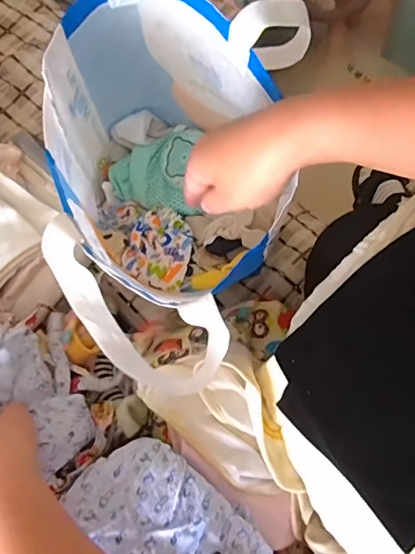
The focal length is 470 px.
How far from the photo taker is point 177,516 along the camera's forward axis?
387 millimetres

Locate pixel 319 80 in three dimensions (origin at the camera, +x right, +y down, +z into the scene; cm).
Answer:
(33.8, -59.2, 138.9)

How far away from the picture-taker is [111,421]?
0.477 metres

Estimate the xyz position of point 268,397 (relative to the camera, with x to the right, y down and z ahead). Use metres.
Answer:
(0.058, 0.114, 0.442)

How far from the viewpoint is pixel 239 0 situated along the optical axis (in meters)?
1.130

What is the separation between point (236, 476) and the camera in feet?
1.364

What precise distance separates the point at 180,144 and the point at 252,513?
0.389 metres

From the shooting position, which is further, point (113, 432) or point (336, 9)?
point (336, 9)

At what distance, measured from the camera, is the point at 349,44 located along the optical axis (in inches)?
51.32

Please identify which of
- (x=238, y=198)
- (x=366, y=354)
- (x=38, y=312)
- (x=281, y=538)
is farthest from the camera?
(x=38, y=312)

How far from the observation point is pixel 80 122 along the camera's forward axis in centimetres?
44.3

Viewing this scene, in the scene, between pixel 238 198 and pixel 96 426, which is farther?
pixel 96 426

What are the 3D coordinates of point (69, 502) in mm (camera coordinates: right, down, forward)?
(-107, 176, 369)

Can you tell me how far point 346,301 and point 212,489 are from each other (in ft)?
0.655

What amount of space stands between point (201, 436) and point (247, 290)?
21.7cm

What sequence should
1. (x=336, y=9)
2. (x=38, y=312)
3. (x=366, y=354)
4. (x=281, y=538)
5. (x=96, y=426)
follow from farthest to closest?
(x=336, y=9) > (x=38, y=312) > (x=96, y=426) > (x=281, y=538) > (x=366, y=354)

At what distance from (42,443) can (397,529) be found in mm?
292

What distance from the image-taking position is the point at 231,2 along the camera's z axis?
1.104m

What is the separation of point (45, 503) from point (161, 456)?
10.7 centimetres

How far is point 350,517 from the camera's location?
1.291ft

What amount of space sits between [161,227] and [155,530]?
0.968 ft

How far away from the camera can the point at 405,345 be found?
14.65 inches
